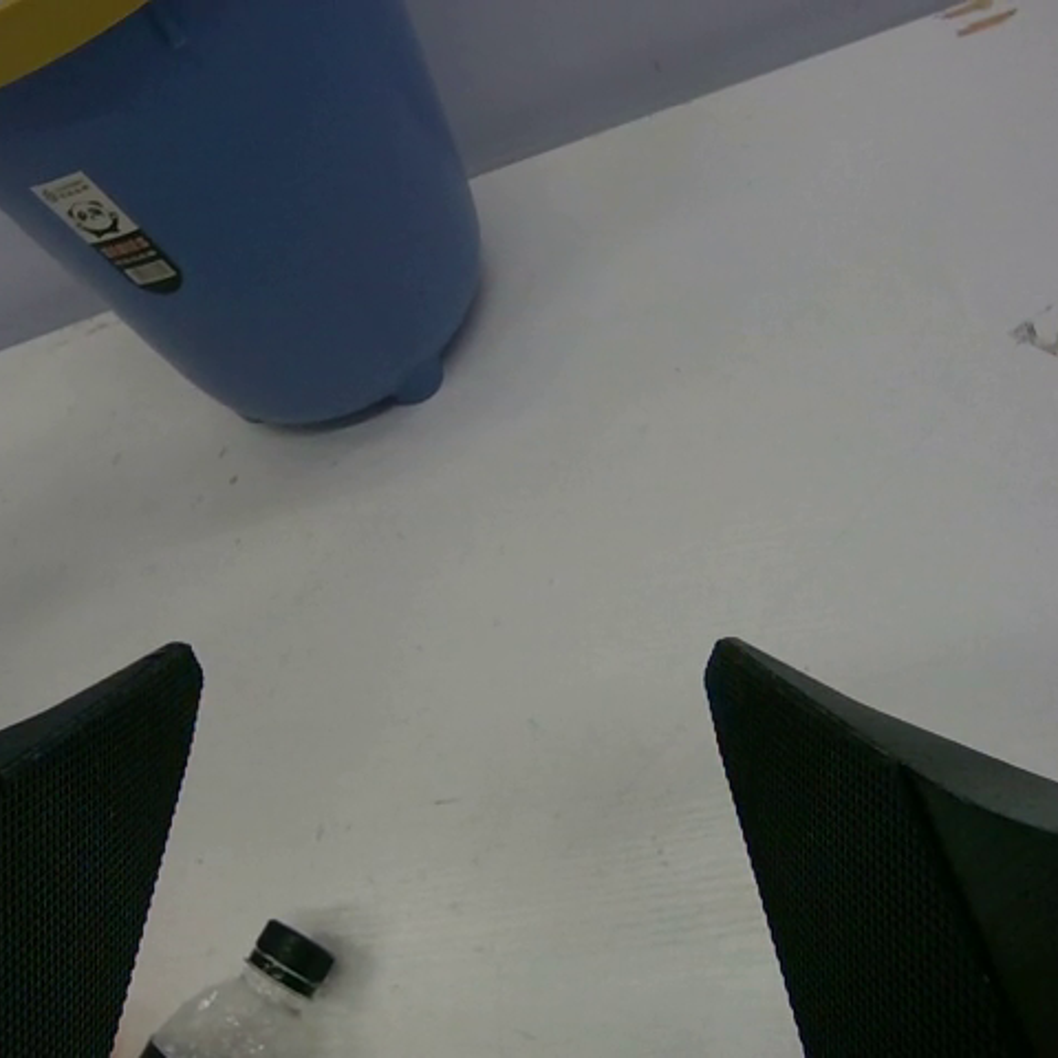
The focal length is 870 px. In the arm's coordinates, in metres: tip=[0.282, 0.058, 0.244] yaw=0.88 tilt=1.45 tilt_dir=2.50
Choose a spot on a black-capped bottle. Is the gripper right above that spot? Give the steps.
Black-capped bottle: at (256, 1003)
Where the gripper would land: (685, 889)
Gap right in the image ≈ -0.175 m
Gap up in the image ≈ -0.037 m
Image right, in the arm's axes = (cos(yaw), sin(yaw)) = (cos(0.88), sin(0.88)) = (0.637, 0.771)
Image up, in the arm's axes = (-sin(yaw), cos(yaw)) = (-0.771, 0.637)
Move = gap right · image right + gap up · image up = -0.175 · (0.637, 0.771) + (-0.037) · (-0.771, 0.637) = (-0.083, -0.158) m
Target = tip + move = (0.282, 0.058) + (-0.083, -0.158) = (0.199, -0.100) m
Distance to move = √((-0.083)² + (-0.158)²) = 0.178 m
Lined up (within 0.02 m)? 0.178 ≥ 0.02, so no
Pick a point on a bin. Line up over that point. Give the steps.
Bin: at (223, 199)
Where the gripper would land: (685, 889)
Gap right in the image ≈ -0.123 m
Gap up in the image ≈ 0.245 m
Image right, in the arm's axes = (cos(yaw), sin(yaw)) = (cos(0.88), sin(0.88)) = (0.637, 0.771)
Image up, in the arm's axes = (-sin(yaw), cos(yaw)) = (-0.771, 0.637)
Move = gap right · image right + gap up · image up = -0.123 · (0.637, 0.771) + 0.245 · (-0.771, 0.637) = (-0.267, 0.061) m
Target = tip + move = (0.282, 0.058) + (-0.267, 0.061) = (0.015, 0.119) m
Distance to move = √((-0.267)² + 0.061²) = 0.274 m
Already lined up (within 0.02 m)? 0.274 ≥ 0.02, so no
